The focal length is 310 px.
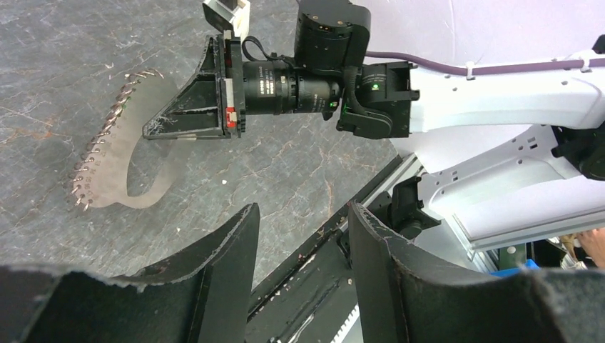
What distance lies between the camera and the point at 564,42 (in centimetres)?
55.9

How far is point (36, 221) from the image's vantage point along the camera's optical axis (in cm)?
31.6

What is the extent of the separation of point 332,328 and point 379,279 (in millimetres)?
434

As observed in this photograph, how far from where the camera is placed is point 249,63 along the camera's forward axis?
31.6 cm

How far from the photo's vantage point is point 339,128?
13.47 inches

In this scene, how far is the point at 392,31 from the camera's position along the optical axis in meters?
0.73

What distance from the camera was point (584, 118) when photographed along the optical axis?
11.56 inches

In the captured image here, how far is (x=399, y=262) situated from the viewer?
8.0 cm

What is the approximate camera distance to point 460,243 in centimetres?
79.7

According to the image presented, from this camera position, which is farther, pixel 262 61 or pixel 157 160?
pixel 157 160

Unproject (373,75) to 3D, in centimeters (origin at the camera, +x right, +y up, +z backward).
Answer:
(6.9, 10.0, -32.0)

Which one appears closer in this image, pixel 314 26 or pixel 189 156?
pixel 314 26

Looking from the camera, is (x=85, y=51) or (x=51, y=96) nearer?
(x=51, y=96)

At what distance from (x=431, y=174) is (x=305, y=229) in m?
0.22

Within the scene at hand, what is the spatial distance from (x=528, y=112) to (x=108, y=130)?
0.41 m

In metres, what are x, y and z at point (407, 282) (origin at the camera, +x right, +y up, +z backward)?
(0.021, -0.024, -0.066)

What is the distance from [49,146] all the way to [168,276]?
389 millimetres
